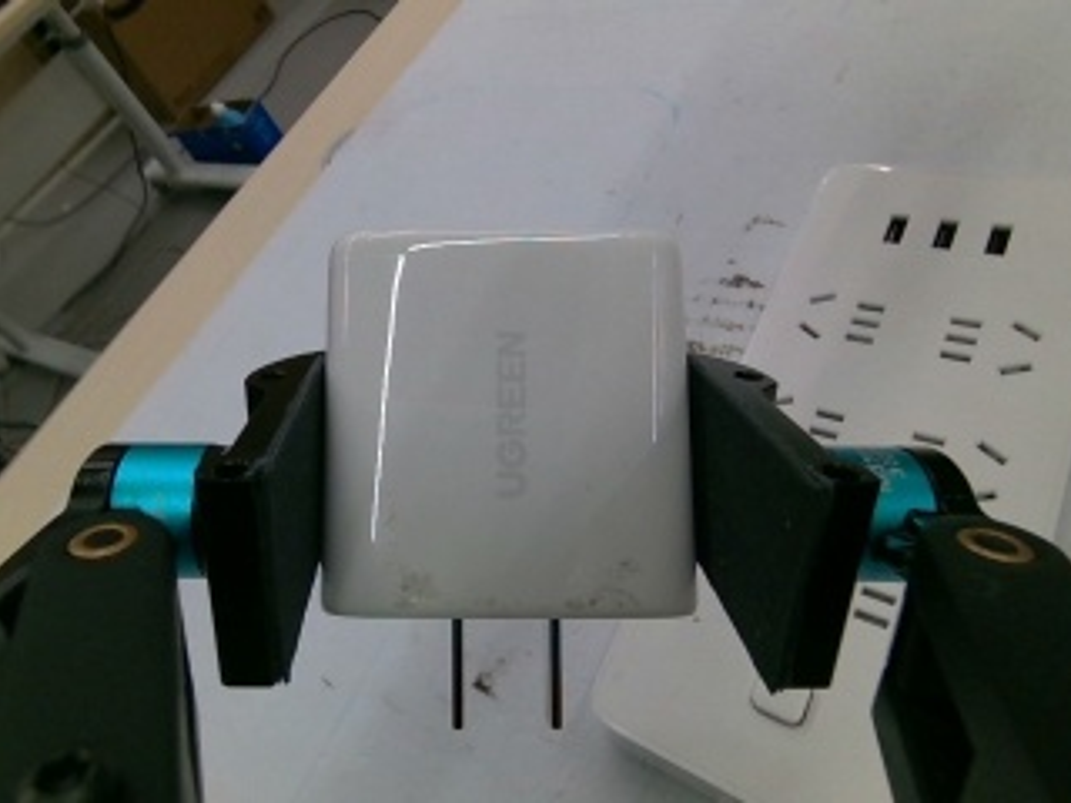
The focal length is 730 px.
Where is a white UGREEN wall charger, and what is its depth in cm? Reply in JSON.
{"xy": [507, 416], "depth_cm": 8.8}
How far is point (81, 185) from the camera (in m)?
2.249
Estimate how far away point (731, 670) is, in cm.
18.4
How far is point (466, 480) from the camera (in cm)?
8.6
